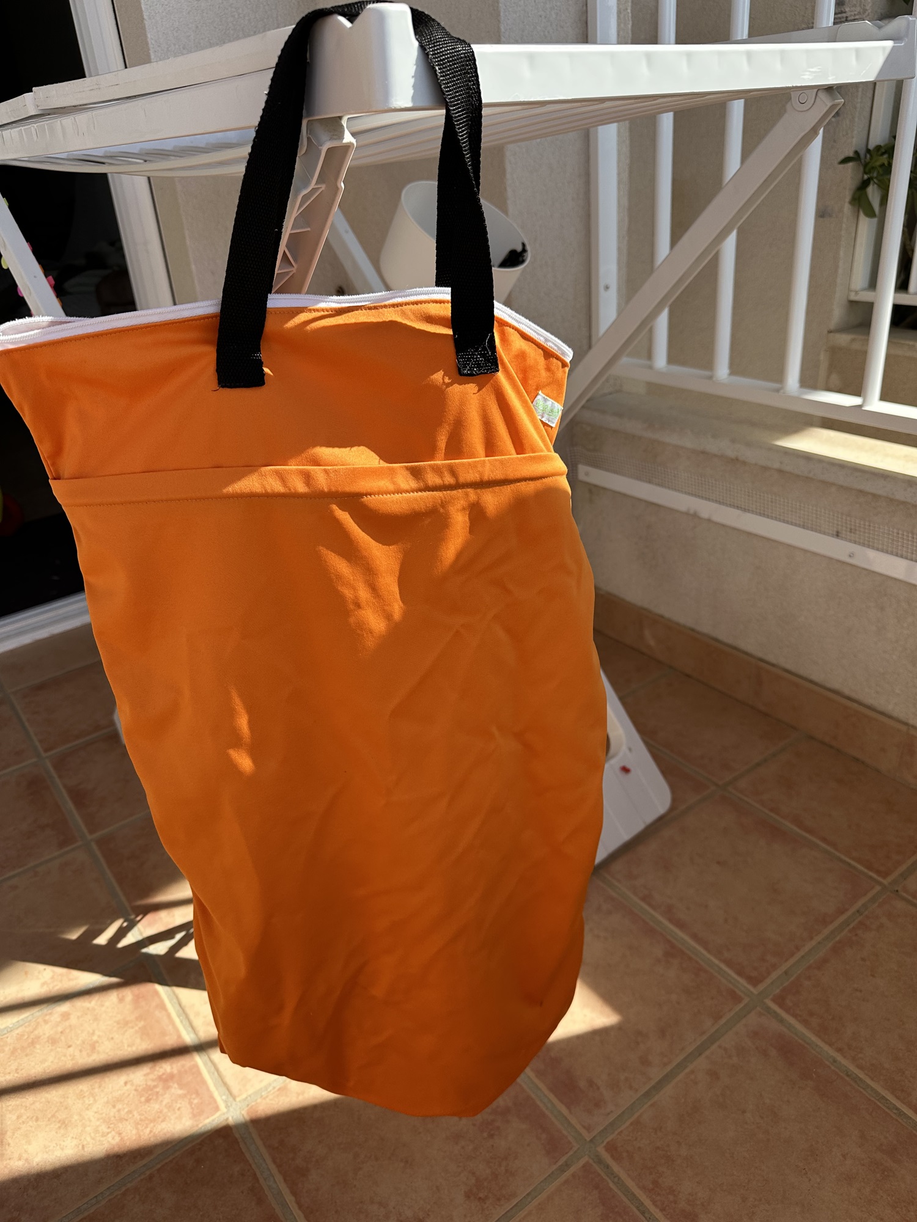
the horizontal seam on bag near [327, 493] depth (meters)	0.958
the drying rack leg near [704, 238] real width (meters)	0.035
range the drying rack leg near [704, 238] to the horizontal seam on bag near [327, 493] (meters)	0.586
